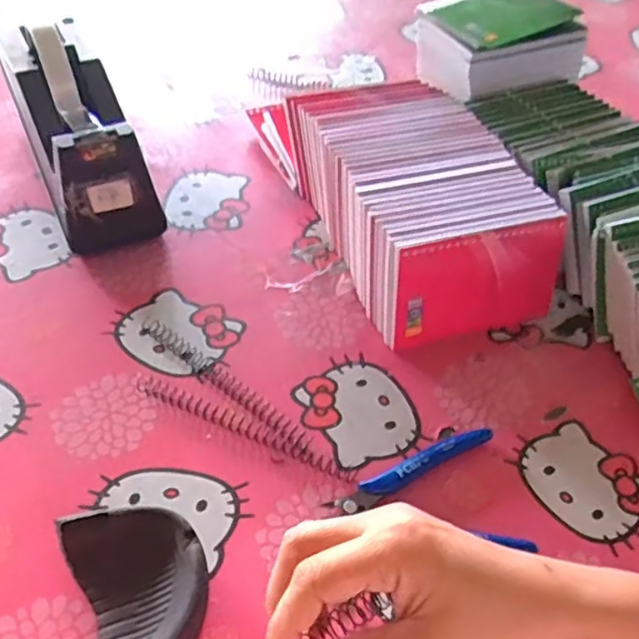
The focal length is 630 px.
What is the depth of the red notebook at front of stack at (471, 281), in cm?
44.8
